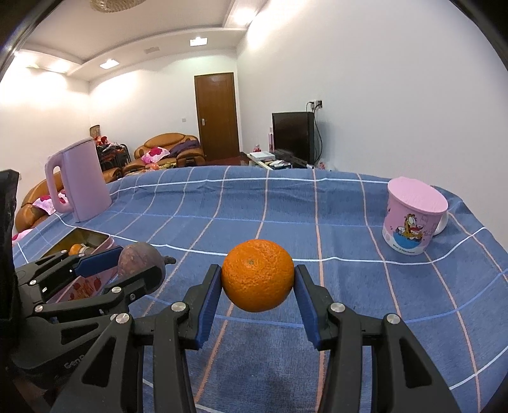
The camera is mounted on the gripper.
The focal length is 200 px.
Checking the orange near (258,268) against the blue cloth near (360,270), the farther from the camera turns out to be the blue cloth.
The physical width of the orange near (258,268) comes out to 0.042 m.
